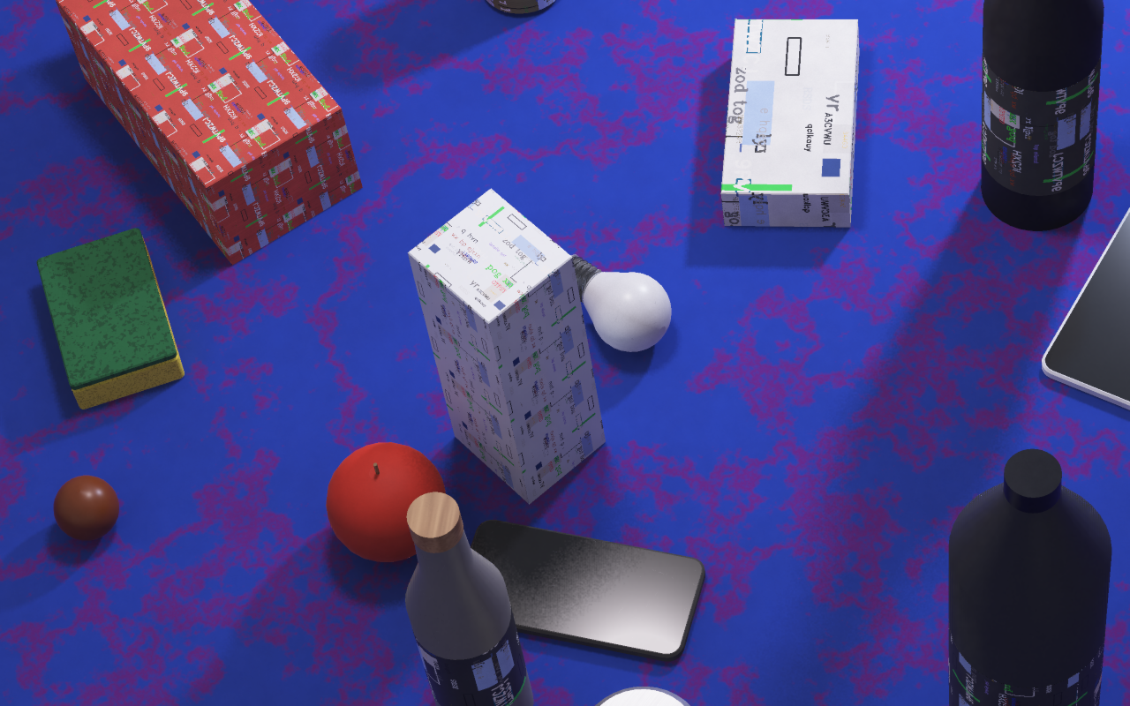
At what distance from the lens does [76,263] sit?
206.7 cm

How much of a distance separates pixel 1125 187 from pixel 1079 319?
0.393 ft

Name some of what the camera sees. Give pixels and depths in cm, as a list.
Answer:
- ball [86,507]: 194.4 cm

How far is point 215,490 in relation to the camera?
78.24 inches

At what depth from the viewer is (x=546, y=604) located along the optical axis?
1.902 m

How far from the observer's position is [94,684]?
1914 millimetres

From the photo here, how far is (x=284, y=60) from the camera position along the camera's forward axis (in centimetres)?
207.2

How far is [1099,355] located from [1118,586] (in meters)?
0.169

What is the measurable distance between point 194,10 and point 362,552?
1.438 ft

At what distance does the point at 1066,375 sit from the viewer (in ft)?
6.418

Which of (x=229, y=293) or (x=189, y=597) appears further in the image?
(x=229, y=293)

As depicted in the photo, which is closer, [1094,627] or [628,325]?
[1094,627]

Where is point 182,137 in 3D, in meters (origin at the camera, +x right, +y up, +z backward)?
(-0.261, 0.147, -2.043)

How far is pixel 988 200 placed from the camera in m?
2.041

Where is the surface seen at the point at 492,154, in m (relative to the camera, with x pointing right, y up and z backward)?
(-0.052, 0.140, -2.121)

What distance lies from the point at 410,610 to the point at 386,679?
15.1cm

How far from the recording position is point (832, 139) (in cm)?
204.8

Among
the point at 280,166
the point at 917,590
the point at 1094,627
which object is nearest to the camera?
the point at 1094,627
